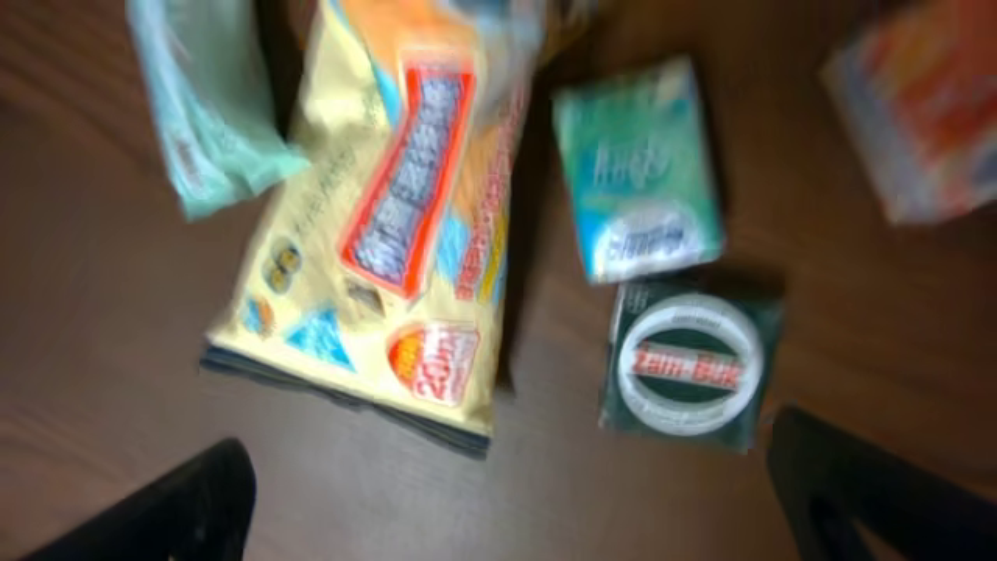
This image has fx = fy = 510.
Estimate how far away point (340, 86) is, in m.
0.211
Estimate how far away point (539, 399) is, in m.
0.245
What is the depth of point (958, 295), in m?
0.210
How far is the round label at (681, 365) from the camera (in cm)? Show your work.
True span ≈ 5.7 cm
Edge pixels: (617, 365), (762, 365)
Apparent span = 762 - 617 = 145 px
Distance from the camera = focal length × true span / apparent span = 510 × 5.7 / 145 = 20.0 cm
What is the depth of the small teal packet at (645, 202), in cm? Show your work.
True span ≈ 7.6 cm
Edge pixels: (620, 79), (659, 271)
Apparent span = √((659 - 620)² + (271 - 79)²) = 196 px
Distance from the camera = focal length × true span / apparent span = 510 × 7.6 / 196 = 19.8 cm
